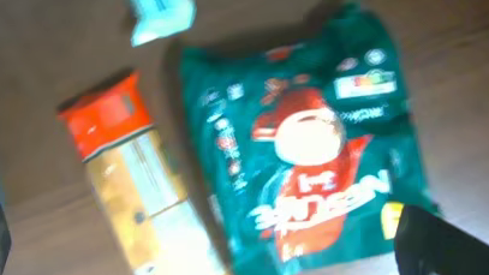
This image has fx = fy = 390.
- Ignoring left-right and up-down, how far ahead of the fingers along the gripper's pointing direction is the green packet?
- Approx. 21.1 cm.
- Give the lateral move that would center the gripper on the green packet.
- 8.1 cm right.
